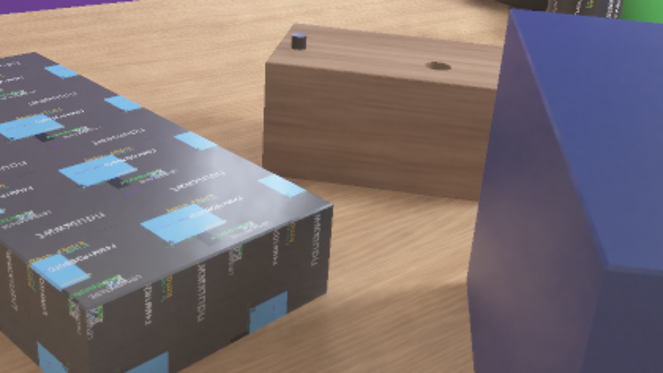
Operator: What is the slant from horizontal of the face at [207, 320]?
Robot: Approx. 90°.
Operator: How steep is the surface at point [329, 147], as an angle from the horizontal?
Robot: Approx. 90°.
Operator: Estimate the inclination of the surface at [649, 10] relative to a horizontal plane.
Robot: Approx. 87°.
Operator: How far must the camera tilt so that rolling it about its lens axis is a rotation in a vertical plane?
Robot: Approx. 27°.
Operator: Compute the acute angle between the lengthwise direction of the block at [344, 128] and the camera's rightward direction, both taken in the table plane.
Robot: Approx. 8°.
